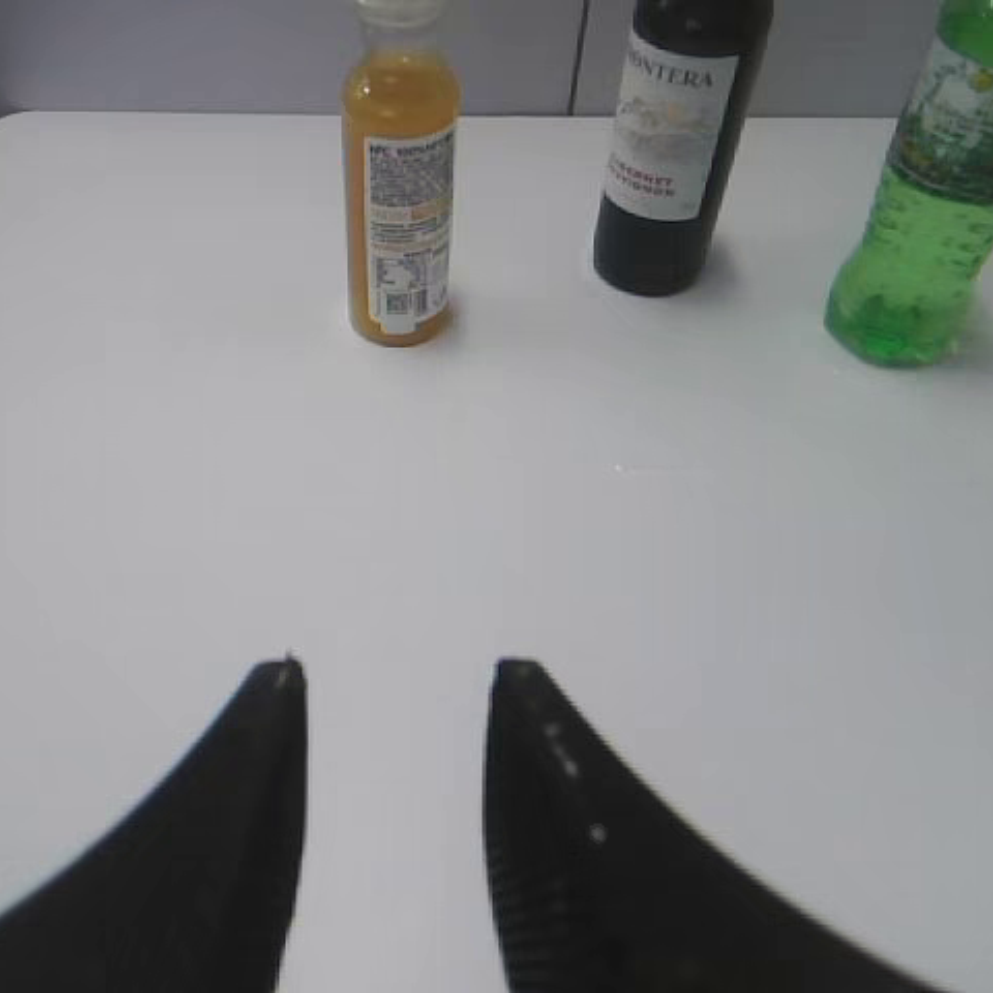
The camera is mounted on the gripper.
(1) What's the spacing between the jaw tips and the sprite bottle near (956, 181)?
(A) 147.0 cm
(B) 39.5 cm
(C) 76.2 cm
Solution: (B) 39.5 cm
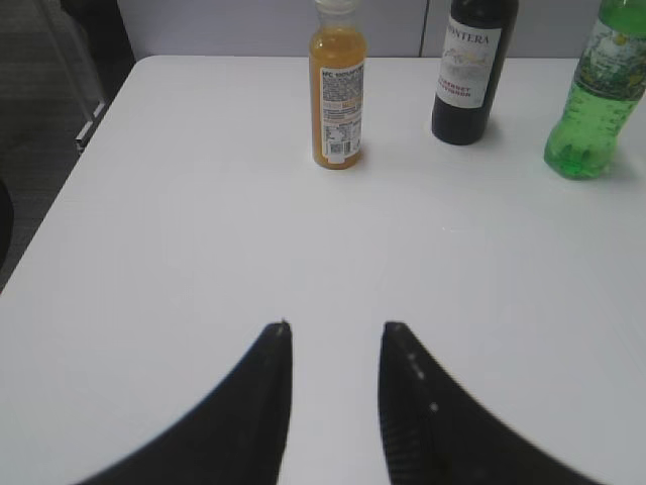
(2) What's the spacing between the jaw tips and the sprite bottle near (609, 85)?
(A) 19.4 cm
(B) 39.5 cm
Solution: (B) 39.5 cm
